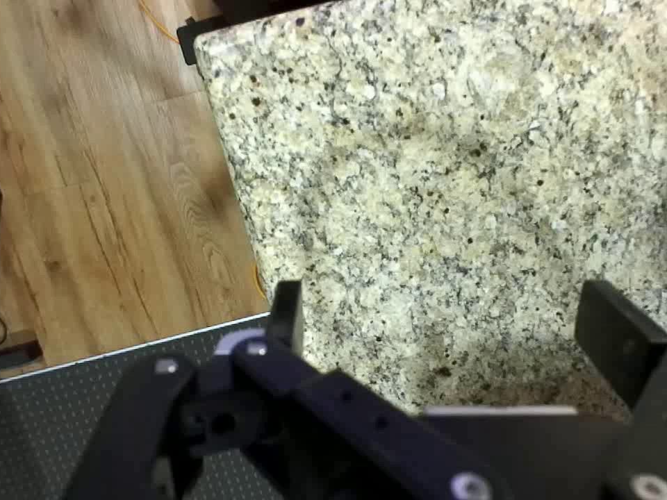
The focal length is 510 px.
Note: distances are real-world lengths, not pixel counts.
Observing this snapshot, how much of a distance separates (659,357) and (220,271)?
1.22 m

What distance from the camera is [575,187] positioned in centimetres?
42.0

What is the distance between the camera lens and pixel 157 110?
120.7cm

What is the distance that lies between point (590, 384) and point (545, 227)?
0.15 m

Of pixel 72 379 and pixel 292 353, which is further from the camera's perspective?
pixel 72 379

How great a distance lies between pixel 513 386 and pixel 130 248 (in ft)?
3.47

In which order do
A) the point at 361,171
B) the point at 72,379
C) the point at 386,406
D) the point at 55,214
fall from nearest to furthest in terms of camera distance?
1. the point at 386,406
2. the point at 361,171
3. the point at 55,214
4. the point at 72,379

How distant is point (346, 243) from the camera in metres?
0.42

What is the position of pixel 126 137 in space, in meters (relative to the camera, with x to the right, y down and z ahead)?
(-0.488, -0.266, 1.217)

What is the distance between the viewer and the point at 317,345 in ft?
1.44

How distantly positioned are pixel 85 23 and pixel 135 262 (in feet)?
1.83

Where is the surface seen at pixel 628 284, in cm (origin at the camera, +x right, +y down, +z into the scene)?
(25.8, 3.0, 43.9)

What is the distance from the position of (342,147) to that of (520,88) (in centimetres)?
15.0

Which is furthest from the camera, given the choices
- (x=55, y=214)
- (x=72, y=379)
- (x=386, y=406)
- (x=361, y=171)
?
(x=72, y=379)

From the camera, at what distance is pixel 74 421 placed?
1354 millimetres

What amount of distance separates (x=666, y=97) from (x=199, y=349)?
3.851 ft

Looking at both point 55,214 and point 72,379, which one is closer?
point 55,214

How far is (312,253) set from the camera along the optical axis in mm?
424

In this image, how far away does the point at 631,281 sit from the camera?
0.44 metres

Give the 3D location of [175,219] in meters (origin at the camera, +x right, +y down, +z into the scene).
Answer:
(-0.386, -0.076, 1.259)

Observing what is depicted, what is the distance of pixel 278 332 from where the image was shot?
127 millimetres

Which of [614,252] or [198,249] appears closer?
[614,252]

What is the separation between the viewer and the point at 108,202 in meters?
1.25
